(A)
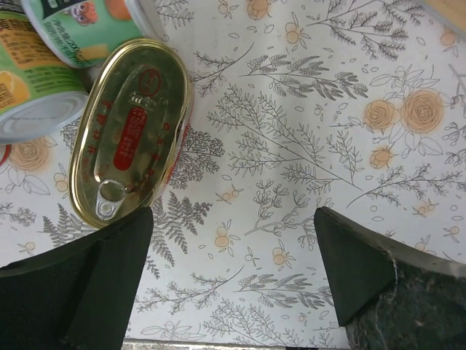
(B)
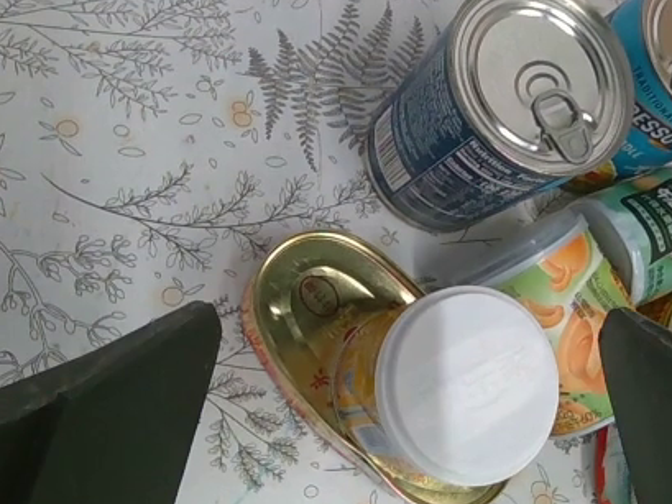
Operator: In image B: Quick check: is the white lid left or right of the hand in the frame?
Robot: Right
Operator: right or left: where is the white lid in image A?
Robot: Left
